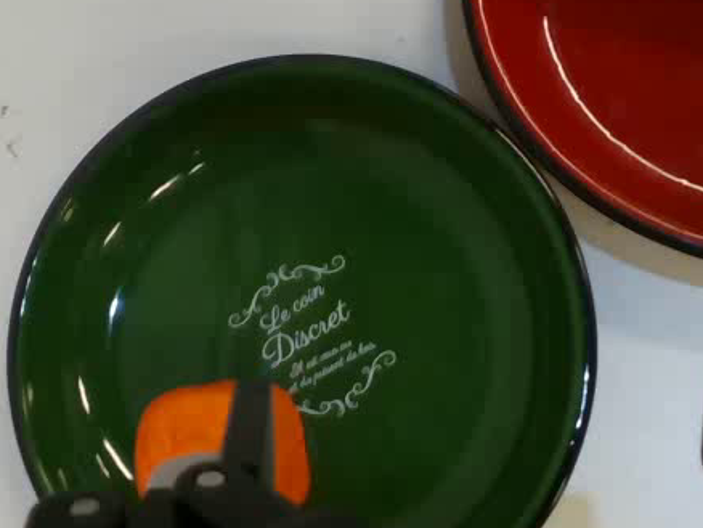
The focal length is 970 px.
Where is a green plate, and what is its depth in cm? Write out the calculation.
Position in the image: (307, 222)
Opposite edges: (31, 249), (595, 342)
Apparent size = sqrt((595 - 31)**2 + (342 - 249)**2) = 572 px
Real size ~ 22.2 cm
Depth = focal length * real size / apparent size = 970 * 22.2 / 572 = 37.6 cm
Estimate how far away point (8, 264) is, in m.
0.429
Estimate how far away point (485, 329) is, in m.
0.373
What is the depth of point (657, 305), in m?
0.370
